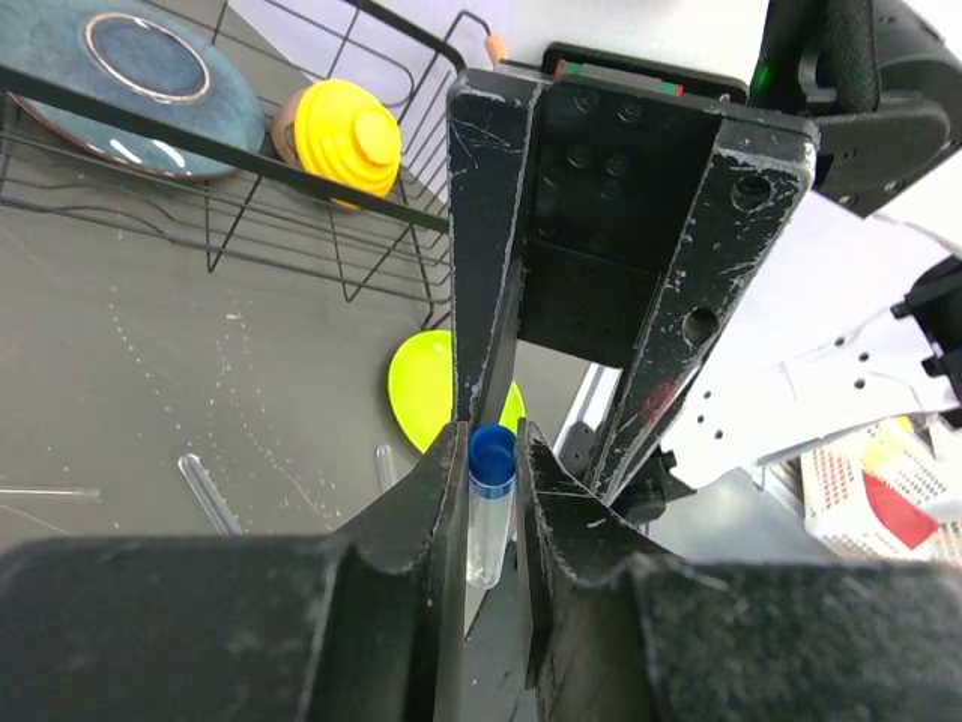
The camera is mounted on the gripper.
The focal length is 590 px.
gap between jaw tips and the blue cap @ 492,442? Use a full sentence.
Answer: The straight-line distance between the gripper tips and the blue cap @ 492,442 is 0.4 in.
